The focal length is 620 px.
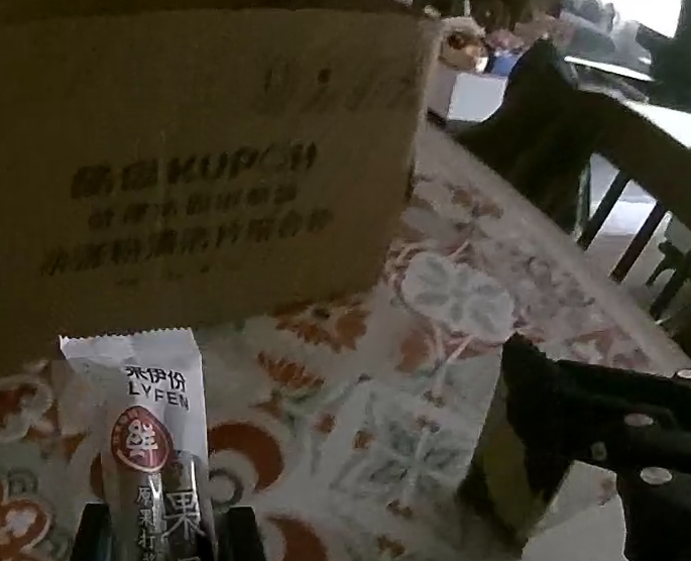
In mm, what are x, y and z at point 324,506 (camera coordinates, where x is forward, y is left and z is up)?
(222, 6, -84)

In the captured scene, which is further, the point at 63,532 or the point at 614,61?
the point at 614,61

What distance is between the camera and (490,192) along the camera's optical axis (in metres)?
0.48

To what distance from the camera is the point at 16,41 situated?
0.534ft

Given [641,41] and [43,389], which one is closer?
[43,389]

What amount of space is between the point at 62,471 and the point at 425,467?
146 millimetres

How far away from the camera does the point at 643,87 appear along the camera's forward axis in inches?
119.09

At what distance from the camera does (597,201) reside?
0.69 m

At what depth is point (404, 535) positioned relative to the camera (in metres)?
0.22

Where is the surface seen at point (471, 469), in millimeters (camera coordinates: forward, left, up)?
(240, -53, -73)

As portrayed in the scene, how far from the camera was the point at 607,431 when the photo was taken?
0.470 feet

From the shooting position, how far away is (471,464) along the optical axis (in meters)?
0.24

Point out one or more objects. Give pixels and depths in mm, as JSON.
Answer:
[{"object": "cardboard box", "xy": [145, 157], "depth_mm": 215}]

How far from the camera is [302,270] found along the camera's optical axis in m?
0.30

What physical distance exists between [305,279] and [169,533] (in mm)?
205

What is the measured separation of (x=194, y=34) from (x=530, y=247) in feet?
0.97

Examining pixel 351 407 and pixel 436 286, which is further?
pixel 436 286

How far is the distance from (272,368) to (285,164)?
9.0 cm
